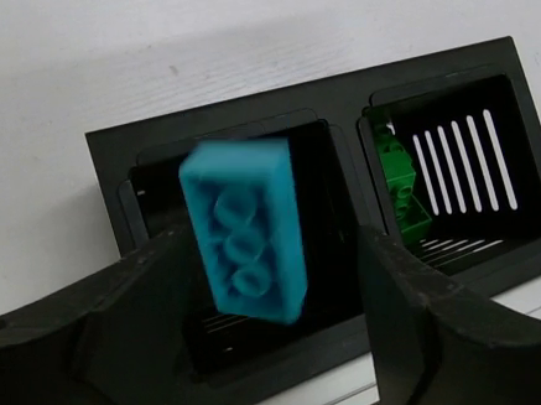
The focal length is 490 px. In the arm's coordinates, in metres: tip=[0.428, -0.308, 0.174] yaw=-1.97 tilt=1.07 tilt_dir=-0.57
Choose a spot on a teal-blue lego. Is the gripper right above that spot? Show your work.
Teal-blue lego: pixel (269, 286)
Spot straight below the gripper: (205, 246)
Offset right in the picture ≈ -0.004 m
Offset up in the picture ≈ -0.015 m
Picture right, in the arm's axes = (cos(yaw), sin(yaw)) = (cos(-1.97), sin(-1.97)) = (-0.389, -0.921)
Picture up, in the arm's axes = (-sin(yaw), cos(yaw)) = (0.921, -0.389)
Move = offset right * picture right + offset up * picture up = -0.004 * (-0.389, -0.921) + (-0.015) * (0.921, -0.389) = (-0.012, 0.010) m
Target = tip + move = (0.428, -0.308) + (-0.012, 0.010) = (0.416, -0.298) m
Length of the move = sqrt((-0.012)^2 + 0.010^2) = 0.016 m
Lined up (within 0.02 m)? 0.016 < 0.02, so yes
